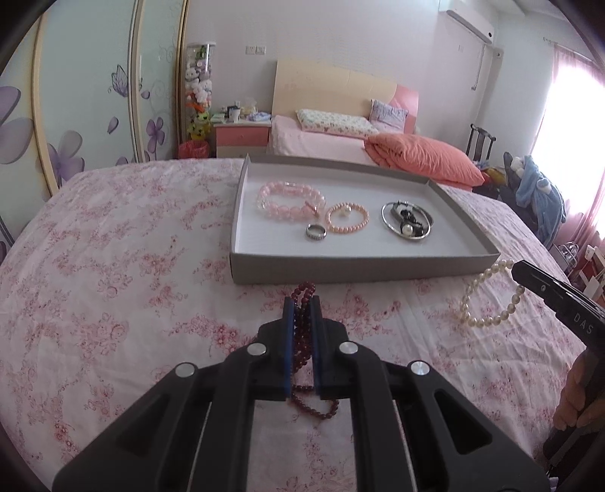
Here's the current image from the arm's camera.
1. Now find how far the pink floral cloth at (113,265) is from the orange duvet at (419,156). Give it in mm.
1308
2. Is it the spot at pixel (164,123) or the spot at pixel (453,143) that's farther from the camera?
spot at pixel (453,143)
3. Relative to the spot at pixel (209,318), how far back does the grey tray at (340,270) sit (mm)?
28
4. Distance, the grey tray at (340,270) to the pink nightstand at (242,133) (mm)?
1816
